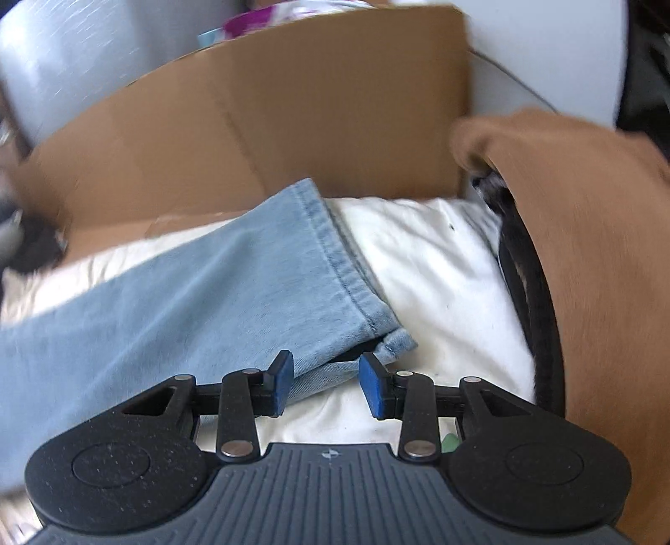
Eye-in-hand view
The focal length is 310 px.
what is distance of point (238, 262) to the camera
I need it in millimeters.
299 millimeters
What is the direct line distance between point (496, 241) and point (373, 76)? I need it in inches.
7.4 inches
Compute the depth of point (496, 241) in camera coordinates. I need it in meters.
0.259 meters
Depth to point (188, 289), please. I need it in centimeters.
28.7 centimeters
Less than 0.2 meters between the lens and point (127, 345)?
no
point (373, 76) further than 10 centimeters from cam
yes
